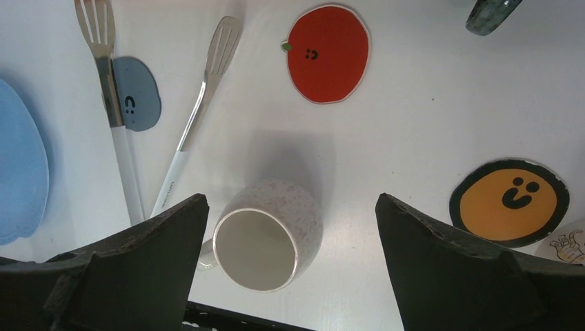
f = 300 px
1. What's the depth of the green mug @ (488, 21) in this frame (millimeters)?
Around 185 millimeters.
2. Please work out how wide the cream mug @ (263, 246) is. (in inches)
I'd say 3.4 inches.
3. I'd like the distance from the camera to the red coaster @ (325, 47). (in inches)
It's about 10.9 inches away.
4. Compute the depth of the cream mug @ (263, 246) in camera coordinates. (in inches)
12.0 inches or so.
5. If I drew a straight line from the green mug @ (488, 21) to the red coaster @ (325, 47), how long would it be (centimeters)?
About 13.3 centimeters, straight-line.
